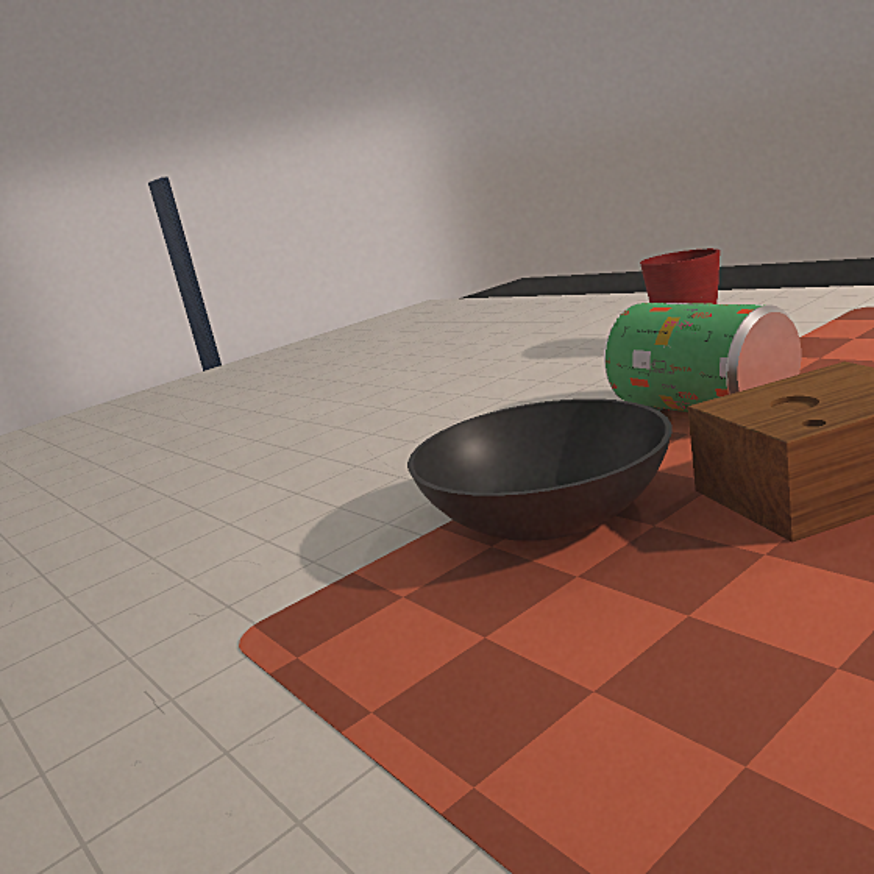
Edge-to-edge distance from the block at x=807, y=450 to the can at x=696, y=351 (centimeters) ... 5
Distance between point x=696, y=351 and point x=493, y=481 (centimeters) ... 15
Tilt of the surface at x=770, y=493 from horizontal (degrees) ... 90
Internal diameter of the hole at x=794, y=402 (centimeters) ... 2
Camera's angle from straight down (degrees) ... 72
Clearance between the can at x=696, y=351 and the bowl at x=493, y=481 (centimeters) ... 7
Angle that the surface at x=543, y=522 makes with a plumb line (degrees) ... 35
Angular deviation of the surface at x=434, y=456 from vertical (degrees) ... 22
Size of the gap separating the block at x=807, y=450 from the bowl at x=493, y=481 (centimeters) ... 1
